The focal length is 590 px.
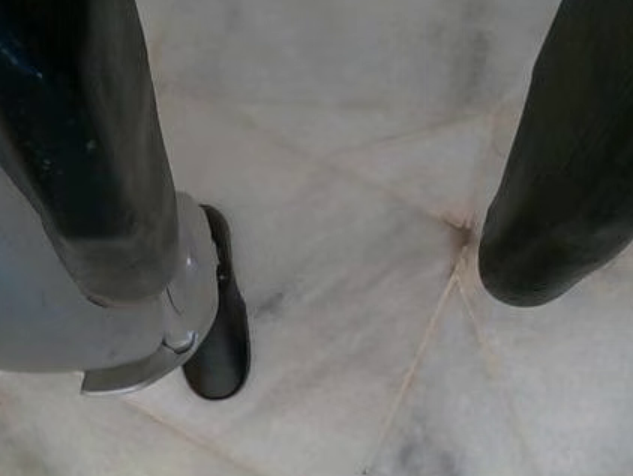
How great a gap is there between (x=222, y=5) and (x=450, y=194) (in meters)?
0.311

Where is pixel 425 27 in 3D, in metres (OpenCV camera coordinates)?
(0.114, -0.220, 0.648)

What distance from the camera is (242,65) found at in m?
0.626

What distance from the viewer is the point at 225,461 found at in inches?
21.67

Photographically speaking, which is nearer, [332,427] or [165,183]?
[165,183]

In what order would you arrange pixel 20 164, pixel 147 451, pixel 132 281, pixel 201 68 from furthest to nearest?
pixel 201 68
pixel 147 451
pixel 132 281
pixel 20 164

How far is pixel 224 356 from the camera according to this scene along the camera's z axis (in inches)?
21.53

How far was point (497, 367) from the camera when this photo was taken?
22.93 inches

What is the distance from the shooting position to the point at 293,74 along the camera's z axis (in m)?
0.628

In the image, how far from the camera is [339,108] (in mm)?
623

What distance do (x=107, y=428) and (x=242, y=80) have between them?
0.376 m

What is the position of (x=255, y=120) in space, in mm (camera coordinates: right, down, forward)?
(-63, -119, 615)

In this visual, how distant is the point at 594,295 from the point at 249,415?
14.40 inches

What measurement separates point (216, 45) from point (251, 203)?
173 millimetres

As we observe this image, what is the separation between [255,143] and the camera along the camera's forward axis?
2.003 ft

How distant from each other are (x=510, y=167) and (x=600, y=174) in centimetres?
2.1

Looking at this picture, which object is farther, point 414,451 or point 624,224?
point 414,451

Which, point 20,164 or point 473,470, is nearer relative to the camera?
point 20,164

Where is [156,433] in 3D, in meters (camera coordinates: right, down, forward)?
(-0.155, 0.190, 0.553)

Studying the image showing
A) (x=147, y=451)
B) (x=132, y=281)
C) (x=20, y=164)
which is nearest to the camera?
(x=20, y=164)

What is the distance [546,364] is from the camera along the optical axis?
1.924 ft

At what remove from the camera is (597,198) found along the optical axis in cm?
7.2

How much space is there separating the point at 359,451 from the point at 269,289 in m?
0.180
